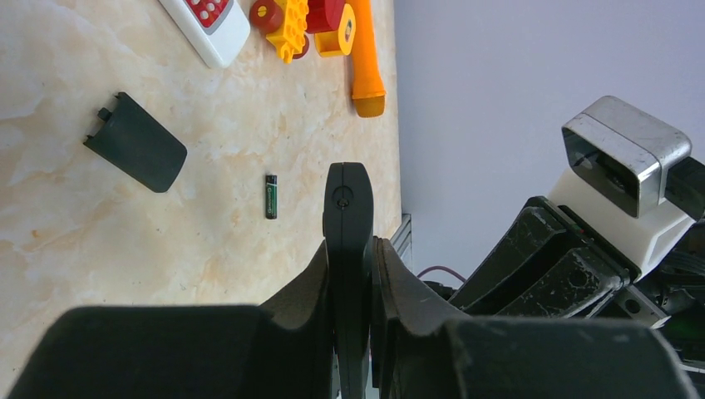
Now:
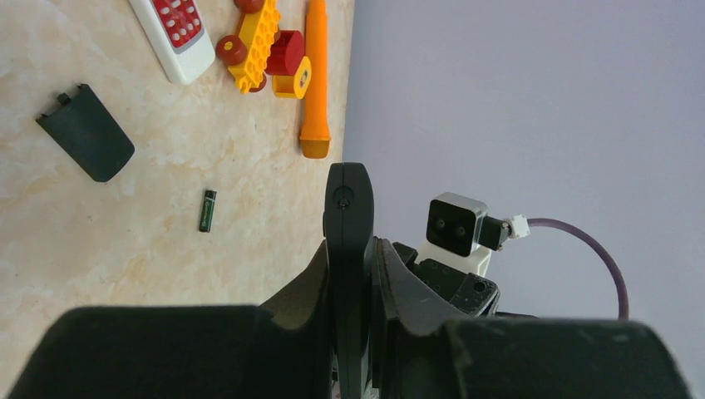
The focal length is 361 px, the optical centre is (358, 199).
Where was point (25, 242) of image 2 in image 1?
[104, 268]
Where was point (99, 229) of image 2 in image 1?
[170, 239]
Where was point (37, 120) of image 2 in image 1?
[85, 143]
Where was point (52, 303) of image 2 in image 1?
hidden
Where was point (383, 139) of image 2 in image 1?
[440, 80]
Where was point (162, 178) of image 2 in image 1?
[220, 173]
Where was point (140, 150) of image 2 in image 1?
[192, 150]
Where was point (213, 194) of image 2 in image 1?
[273, 178]
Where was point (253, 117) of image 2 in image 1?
[301, 85]
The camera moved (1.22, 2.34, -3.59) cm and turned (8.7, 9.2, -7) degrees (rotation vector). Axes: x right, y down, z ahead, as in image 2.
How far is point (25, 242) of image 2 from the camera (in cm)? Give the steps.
Match in image 1: (104, 268)
Lens distortion: small
Without the rotation = (104, 268) rotated by (-8.7, -9.2, 7) degrees = (-20, 300)
Parallax in y = 300 - 242 = 58 px
Pixels from centre = 300 - 199 = 101 px
Depth = (focal length * move down - pixels from centre * move ahead) / parallax = (361 * 2.34 - 101 * (-3.59)) / 58 = (844.74 - (-362.59)) / 58 = 1207.33 / 58 = 20.8 cm
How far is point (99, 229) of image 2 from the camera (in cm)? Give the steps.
Match in image 1: (170, 239)
Lens distortion: small
Without the rotation = (170, 239) rotated by (-8.7, -9.2, 7) degrees = (75, 273)
Parallax in y = 273 - 229 = 44 px
Pixels from centre = 273 - 199 = 74 px
Depth = (focal length * move down - pixels from centre * move ahead) / parallax = (361 * 2.34 - 74 * (-3.59)) / 44 = (844.74 - (-265.66)) / 44 = 1110.4 / 44 = 25.2 cm
